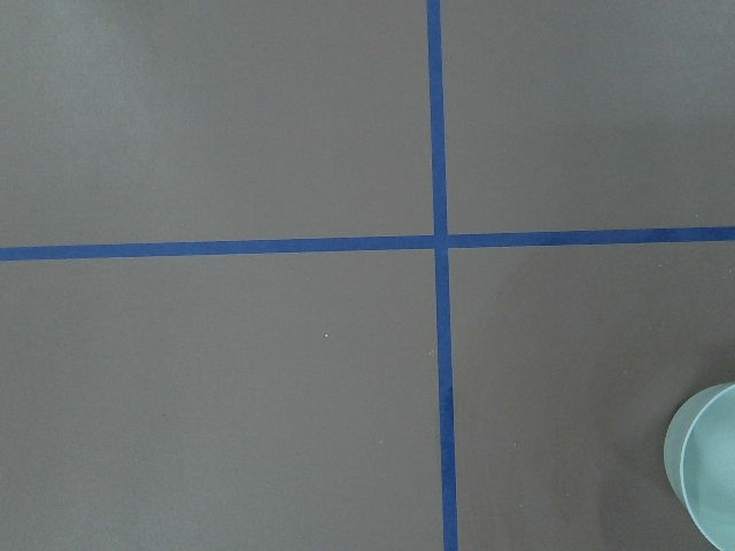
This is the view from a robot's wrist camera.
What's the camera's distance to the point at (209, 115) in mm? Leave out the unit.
400

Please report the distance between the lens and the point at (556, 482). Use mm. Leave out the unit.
376

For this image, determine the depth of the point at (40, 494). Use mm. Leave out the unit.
388

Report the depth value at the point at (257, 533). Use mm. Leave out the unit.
382

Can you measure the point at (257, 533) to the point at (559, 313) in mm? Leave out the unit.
268

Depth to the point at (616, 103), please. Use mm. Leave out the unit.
392

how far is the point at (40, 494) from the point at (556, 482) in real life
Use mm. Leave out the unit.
373

